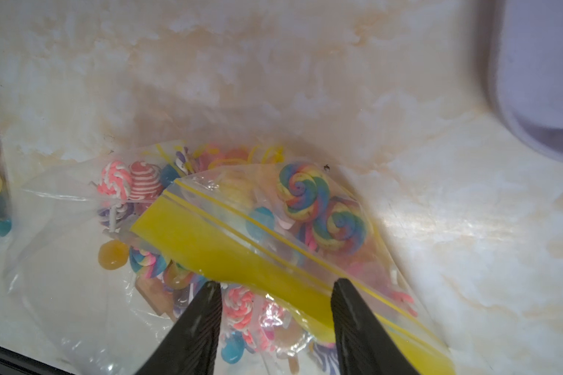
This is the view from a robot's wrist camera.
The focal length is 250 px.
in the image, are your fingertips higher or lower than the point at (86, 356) Higher
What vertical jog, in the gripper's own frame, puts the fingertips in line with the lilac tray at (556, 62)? Up 0.076 metres
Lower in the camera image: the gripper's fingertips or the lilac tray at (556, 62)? The gripper's fingertips
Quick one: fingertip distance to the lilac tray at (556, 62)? Approx. 0.134 metres
